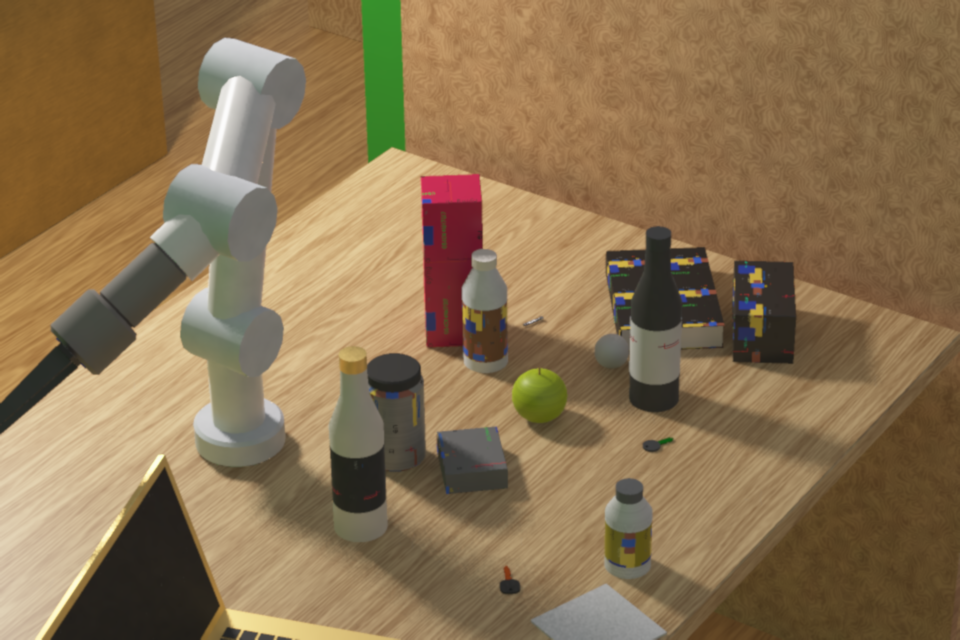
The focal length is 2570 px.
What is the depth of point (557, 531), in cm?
286.2
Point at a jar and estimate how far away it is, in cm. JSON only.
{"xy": [399, 408], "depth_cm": 290.8}
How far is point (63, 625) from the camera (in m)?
2.436
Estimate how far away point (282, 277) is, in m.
3.326
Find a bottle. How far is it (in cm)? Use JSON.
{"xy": [628, 531], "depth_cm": 275.4}
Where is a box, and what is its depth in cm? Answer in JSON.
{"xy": [472, 460], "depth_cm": 293.0}
